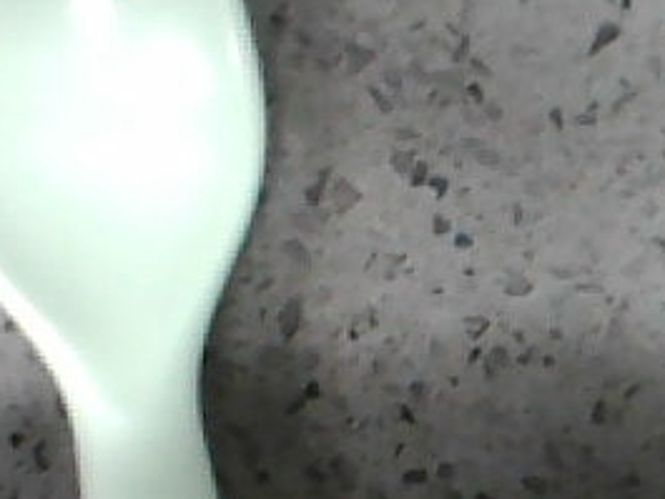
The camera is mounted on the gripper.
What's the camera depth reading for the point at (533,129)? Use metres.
0.132
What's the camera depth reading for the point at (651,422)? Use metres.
0.133
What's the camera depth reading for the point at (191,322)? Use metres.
0.119
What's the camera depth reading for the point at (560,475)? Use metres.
0.132
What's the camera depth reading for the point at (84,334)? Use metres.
0.117
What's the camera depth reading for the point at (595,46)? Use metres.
0.133
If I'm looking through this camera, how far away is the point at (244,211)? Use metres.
0.121
